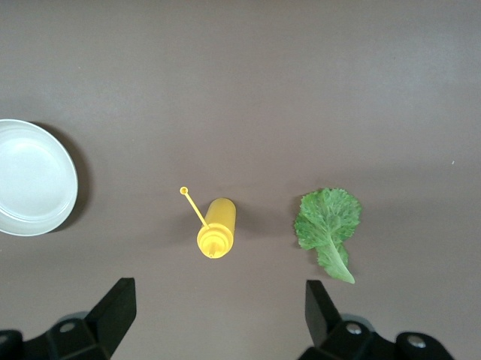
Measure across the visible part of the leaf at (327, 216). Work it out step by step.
True span ~ 13.8 cm
Edge pixels: (323, 266), (330, 189)
Span in pixels = sqrt((330 - 323)**2 + (266 - 189)**2) = 77 px
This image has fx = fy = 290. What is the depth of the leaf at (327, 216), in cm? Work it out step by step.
Distance from the camera = focal length * true span / span in pixels = 290 * 13.8 / 77 = 52.0 cm
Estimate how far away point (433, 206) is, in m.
0.513
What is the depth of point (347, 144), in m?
0.493
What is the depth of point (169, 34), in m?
0.462
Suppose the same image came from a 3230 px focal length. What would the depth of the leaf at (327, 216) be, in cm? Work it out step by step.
Distance from the camera = focal length * true span / span in pixels = 3230 * 13.8 / 77 = 578.9 cm
